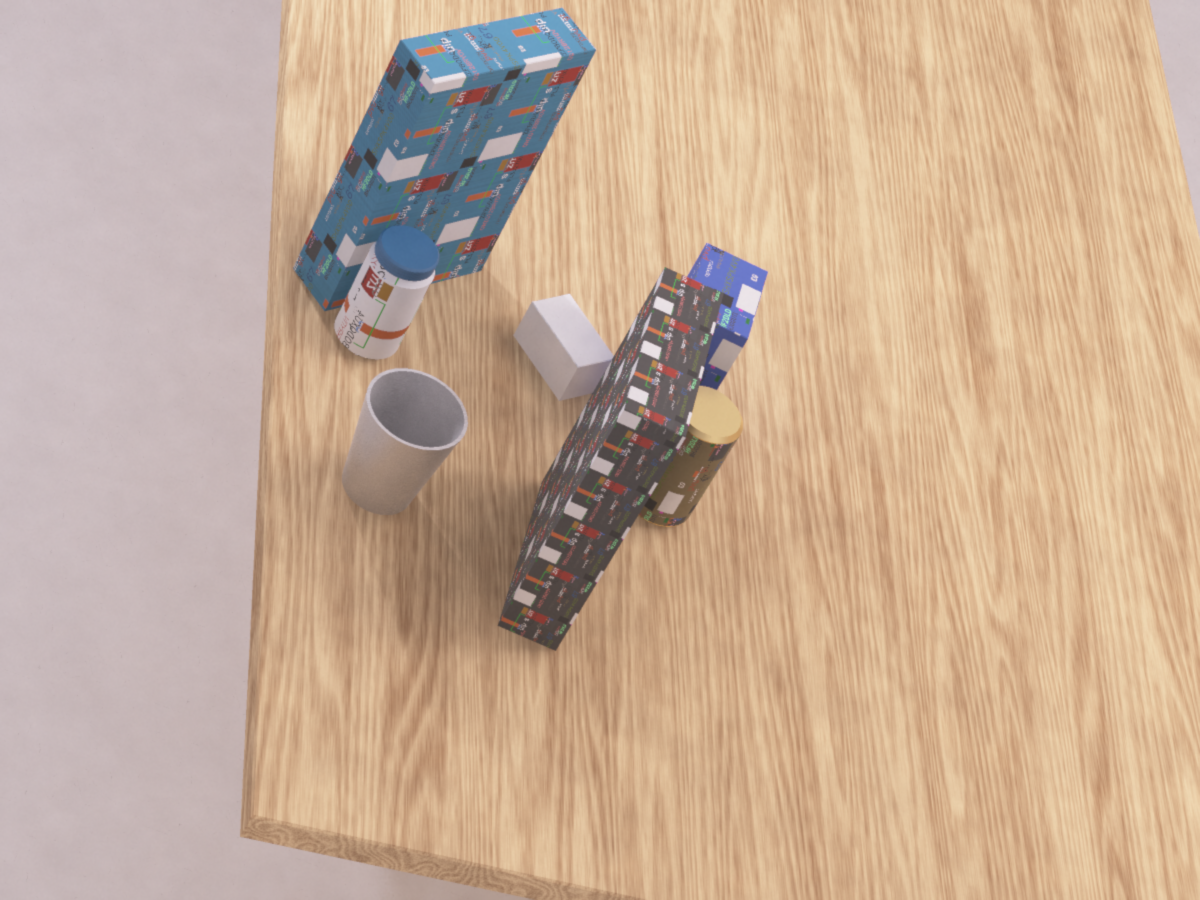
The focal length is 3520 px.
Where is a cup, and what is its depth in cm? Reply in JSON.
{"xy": [401, 439], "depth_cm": 289.5}
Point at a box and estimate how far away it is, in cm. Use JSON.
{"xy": [563, 346], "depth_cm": 313.2}
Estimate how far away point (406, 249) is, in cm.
302.7
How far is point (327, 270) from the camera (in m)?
3.093
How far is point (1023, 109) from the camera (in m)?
3.729
